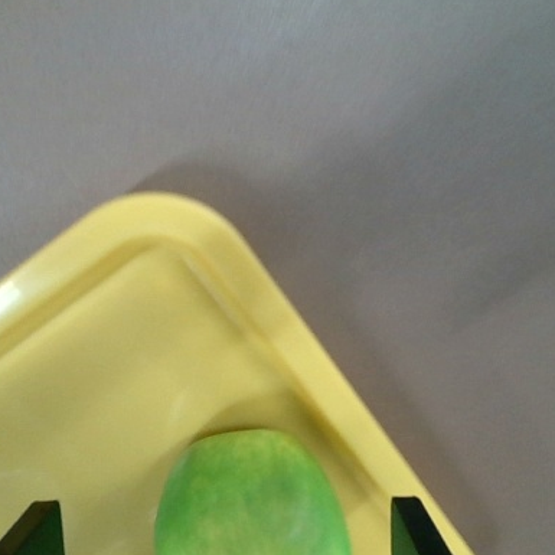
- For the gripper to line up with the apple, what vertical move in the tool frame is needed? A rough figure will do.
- Down by 0.02 m
